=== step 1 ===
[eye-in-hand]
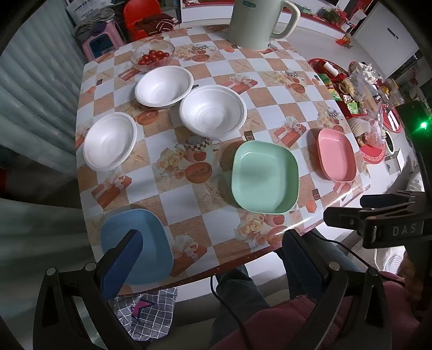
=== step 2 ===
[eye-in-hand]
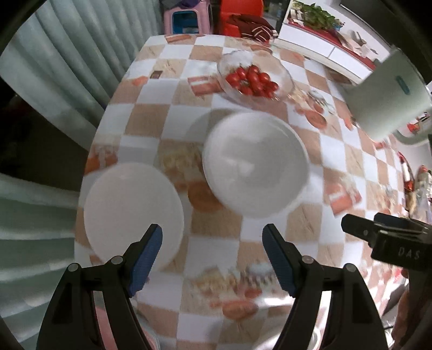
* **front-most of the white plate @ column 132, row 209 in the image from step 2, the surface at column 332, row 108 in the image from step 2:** The white plate @ column 132, row 209 in the image from step 2
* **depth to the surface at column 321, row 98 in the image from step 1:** 0.392 m
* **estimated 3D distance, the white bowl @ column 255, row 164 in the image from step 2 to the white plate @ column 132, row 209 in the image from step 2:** 0.179 m
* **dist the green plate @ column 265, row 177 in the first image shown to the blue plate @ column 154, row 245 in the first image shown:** 0.260 m
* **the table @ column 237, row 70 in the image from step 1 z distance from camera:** 0.381 m
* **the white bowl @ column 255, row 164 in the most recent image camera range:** 0.230 m
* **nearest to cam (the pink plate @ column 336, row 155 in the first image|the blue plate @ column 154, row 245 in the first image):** The blue plate
